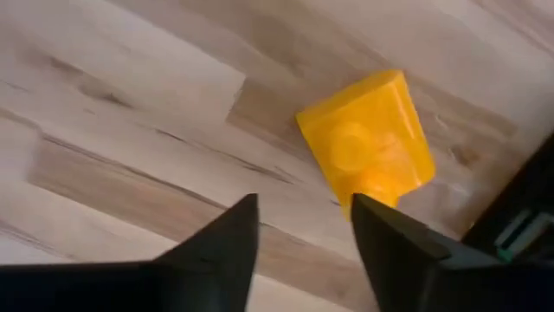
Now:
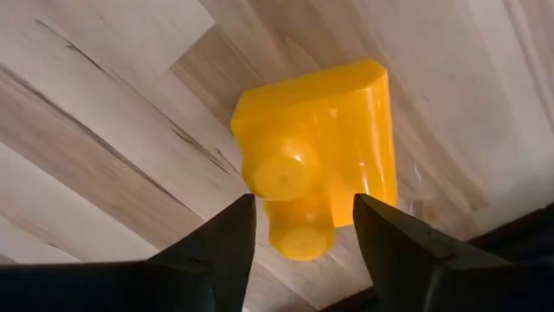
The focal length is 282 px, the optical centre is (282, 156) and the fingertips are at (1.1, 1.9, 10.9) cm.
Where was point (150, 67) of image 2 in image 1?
[210, 124]
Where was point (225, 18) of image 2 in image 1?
[253, 72]
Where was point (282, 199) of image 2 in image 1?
[354, 169]
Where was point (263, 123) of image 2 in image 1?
[322, 124]
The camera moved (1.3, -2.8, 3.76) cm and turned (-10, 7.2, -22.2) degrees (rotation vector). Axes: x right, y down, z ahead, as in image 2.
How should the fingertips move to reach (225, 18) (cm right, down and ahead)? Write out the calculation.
In image 1: (253, 72)
Lens distortion: small
Without the rotation = (253, 72) rotated by (10, -7.2, 22.2) degrees = (261, 2)
Disparity in x = 261 − 225 = 36 px
Pixels from centre = 261 − 282 = -21 px
Depth = (focal length × move right − pixels from centre × move ahead) ÷ disparity = (282 × 1.3 − (-21) × 3.76) ÷ 36 = (366.6 − (-78.96)) ÷ 36 = 445.56 ÷ 36 = 12.4 cm
Right of the camera = (x − centre x) × depth ÷ focal length = (225 − 282) × 12.4 ÷ 282 = -2.5 cm
Down from the camera = (y − centre y) × depth ÷ focal length = (18 − 156) × 12.4 ÷ 282 = -6.1 cm
From the fingertips = (right, down, depth) − fingertips = (-2.5, -6.1, 12.4) − (1.1, 1.9, 10.9) = (-3.6, -8.0, 1.5) cm
Is that point where the fingertips would close? no
